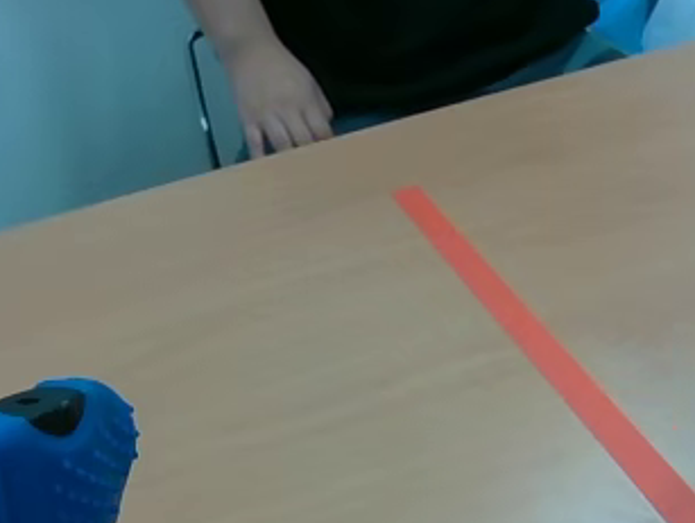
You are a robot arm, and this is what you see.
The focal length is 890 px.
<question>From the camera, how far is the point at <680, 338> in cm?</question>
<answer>approximately 44.4 cm</answer>
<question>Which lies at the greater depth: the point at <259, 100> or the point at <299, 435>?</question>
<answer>the point at <259, 100></answer>
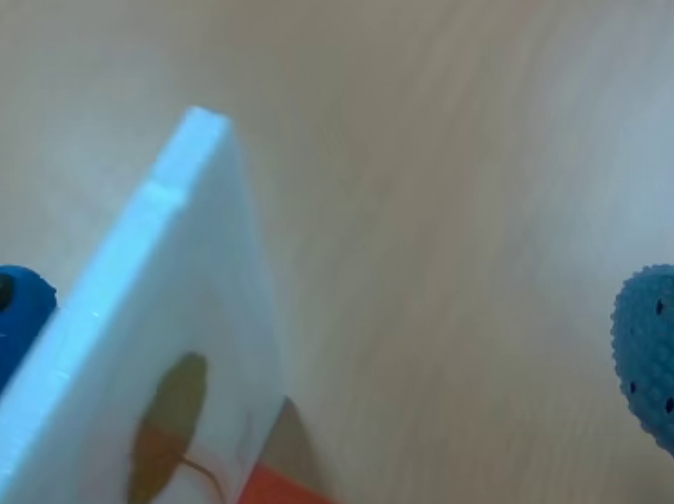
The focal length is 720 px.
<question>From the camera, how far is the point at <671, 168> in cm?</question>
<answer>approximately 18.6 cm</answer>
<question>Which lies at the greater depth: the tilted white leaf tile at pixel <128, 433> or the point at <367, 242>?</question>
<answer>the point at <367, 242></answer>
